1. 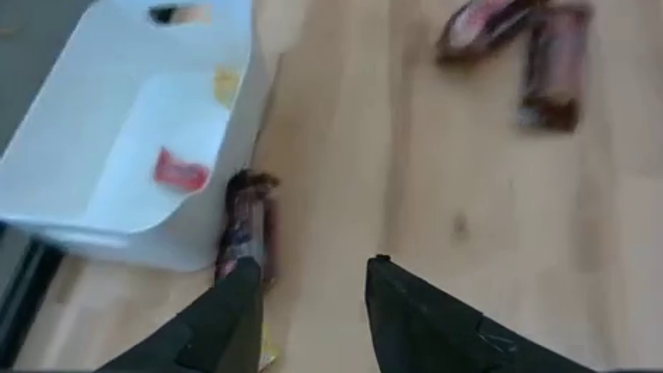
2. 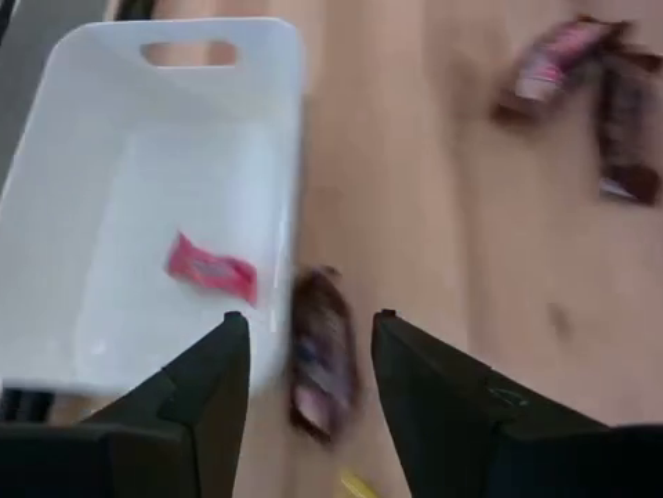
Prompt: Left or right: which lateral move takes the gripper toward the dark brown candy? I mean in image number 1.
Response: right

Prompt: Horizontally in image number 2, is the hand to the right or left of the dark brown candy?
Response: left

